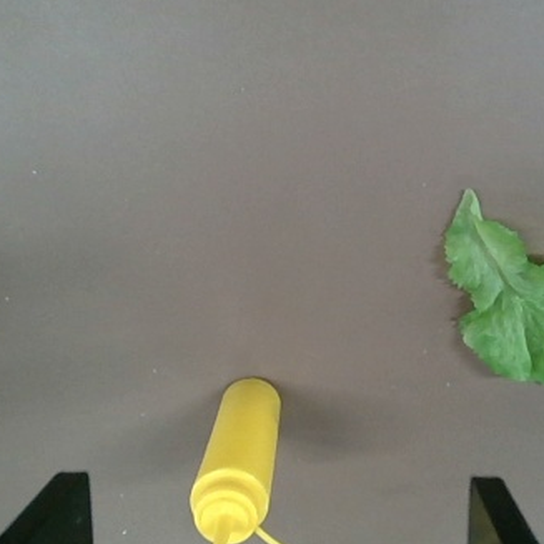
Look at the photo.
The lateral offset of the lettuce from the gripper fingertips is 170 millimetres right.
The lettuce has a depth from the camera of 491 millimetres.
